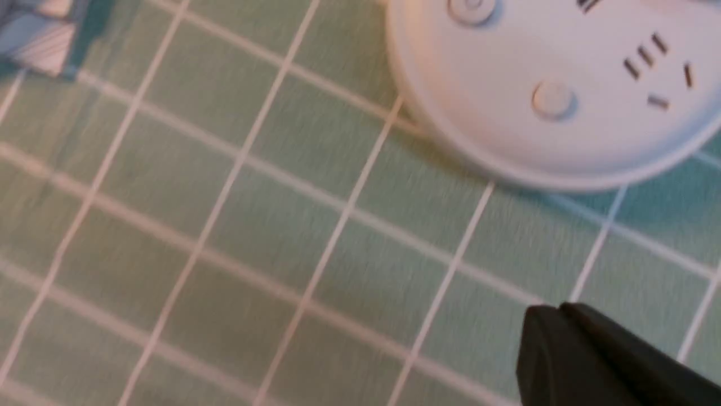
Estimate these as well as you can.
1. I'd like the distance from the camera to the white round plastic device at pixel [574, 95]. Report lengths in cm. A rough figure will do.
Approx. 17 cm
